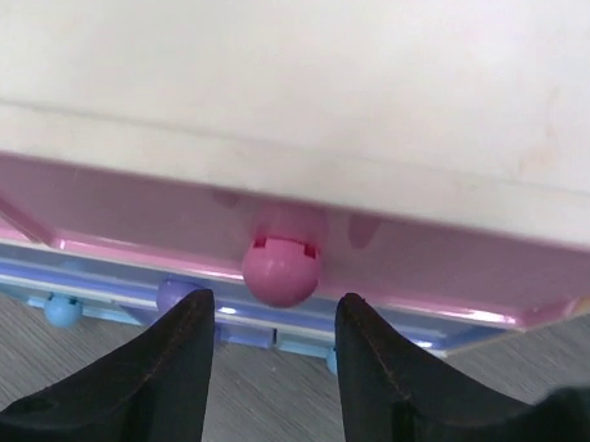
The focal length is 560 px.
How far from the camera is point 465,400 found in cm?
7.6

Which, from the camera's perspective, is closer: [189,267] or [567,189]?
[567,189]

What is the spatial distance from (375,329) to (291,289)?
26 millimetres

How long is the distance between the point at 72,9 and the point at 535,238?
0.10 meters

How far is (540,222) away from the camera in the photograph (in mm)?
106

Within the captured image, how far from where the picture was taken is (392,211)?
0.10 meters

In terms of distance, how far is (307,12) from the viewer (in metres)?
0.12

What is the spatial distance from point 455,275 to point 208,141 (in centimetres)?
6.8

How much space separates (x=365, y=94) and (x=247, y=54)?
26 millimetres

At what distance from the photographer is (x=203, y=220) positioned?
0.12 meters

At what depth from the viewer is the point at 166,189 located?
4.36 inches

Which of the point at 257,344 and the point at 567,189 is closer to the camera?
the point at 567,189

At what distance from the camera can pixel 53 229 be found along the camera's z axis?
15.3 centimetres

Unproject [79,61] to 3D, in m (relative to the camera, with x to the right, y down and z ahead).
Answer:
(-0.044, -0.033, 0.113)

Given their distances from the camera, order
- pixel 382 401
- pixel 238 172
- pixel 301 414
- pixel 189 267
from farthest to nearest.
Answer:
1. pixel 301 414
2. pixel 189 267
3. pixel 238 172
4. pixel 382 401

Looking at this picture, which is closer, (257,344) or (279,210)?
(279,210)

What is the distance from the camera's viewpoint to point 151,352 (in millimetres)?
98

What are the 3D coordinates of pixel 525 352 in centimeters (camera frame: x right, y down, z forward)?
(13.5, 7.8, 32.7)

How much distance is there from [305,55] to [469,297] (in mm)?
79

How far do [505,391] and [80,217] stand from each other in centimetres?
27.1

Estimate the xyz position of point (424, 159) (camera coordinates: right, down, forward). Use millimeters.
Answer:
(26, -12, 111)

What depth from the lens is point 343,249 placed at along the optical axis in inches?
5.10

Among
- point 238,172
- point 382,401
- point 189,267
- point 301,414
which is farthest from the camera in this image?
point 301,414
